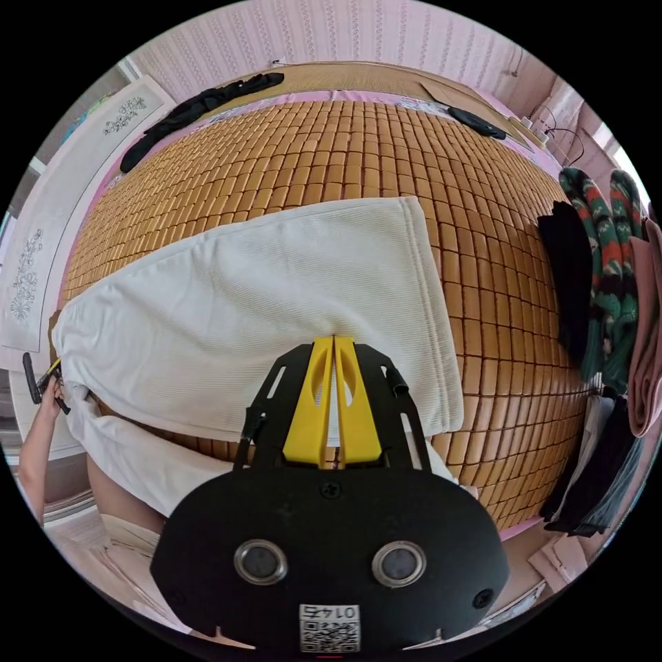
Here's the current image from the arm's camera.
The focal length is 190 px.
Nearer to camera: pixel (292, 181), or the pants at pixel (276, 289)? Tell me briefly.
The pants at pixel (276, 289) is the nearer one.
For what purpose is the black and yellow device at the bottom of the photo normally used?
It is normally used to grip and move objects.
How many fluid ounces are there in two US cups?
16 US fluid ounces
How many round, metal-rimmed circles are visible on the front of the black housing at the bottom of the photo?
Two circles
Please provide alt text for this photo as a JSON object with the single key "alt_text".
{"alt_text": "Fisheye view of a gripper above a white garment laid on a brown tiled mat, with folded clothes to the right."}
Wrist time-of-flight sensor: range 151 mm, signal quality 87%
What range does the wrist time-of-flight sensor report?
151 mm
